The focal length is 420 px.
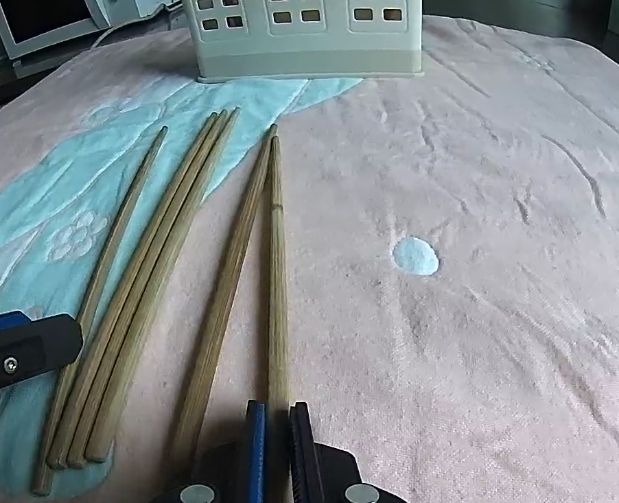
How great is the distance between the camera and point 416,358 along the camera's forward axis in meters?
0.138

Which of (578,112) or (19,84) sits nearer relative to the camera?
(578,112)

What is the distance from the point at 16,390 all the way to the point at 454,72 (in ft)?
1.242

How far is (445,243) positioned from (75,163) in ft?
0.817

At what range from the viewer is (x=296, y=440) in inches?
3.71

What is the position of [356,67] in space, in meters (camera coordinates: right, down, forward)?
(0.040, -0.150, 0.319)

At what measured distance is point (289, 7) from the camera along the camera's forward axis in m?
0.290

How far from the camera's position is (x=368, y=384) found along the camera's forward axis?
133 millimetres

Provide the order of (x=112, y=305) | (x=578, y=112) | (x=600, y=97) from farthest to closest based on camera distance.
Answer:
1. (x=600, y=97)
2. (x=578, y=112)
3. (x=112, y=305)

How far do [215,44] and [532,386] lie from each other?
0.334m

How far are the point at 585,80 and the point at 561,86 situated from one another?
0.061 meters

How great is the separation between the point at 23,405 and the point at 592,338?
0.746ft

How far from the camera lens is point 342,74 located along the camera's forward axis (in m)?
0.323

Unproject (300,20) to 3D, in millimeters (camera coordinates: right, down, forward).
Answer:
(-3, -183, 297)

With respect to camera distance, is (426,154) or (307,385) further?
(426,154)

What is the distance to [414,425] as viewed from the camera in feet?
0.397

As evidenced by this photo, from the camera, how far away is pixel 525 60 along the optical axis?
367 mm

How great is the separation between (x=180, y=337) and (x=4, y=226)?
0.567ft

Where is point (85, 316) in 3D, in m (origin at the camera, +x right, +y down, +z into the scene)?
(-0.095, 0.026, 0.159)

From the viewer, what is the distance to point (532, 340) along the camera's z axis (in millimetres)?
138

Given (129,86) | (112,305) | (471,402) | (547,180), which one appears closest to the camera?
(471,402)

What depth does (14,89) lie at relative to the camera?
0.682 meters

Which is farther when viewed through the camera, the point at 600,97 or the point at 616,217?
the point at 600,97
